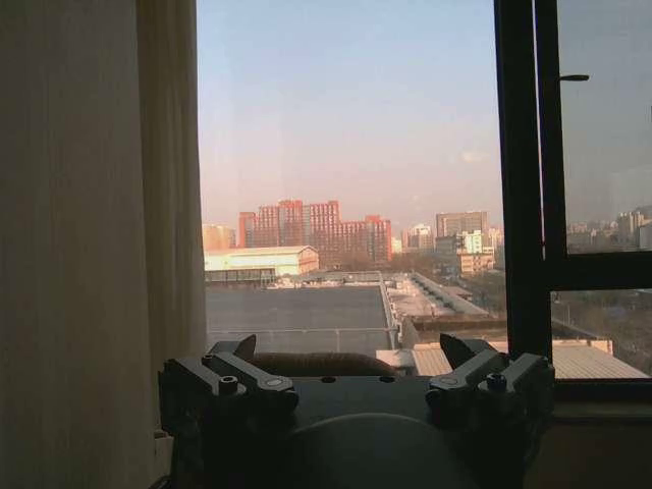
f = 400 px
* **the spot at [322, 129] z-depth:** 113 cm
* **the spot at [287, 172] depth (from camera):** 114 cm
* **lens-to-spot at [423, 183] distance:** 113 cm
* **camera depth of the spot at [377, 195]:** 114 cm
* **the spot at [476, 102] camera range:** 109 cm
